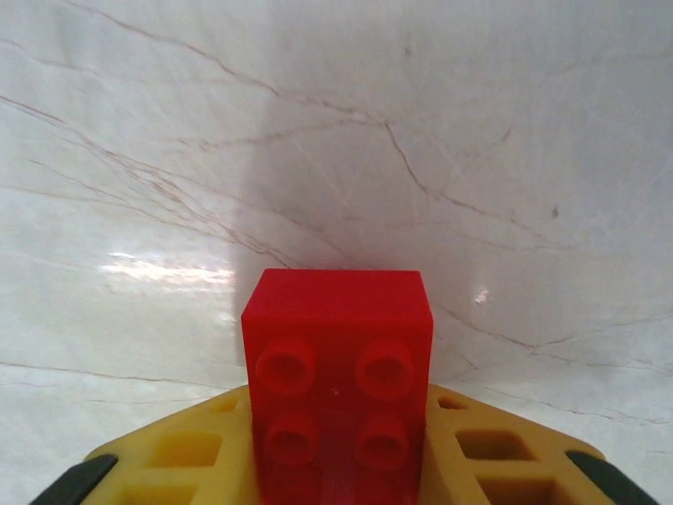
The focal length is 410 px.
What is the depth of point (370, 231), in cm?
9.0
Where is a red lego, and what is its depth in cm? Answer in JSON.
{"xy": [338, 339], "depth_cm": 6.9}
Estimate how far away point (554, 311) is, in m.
0.094
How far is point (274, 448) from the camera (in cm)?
7.5
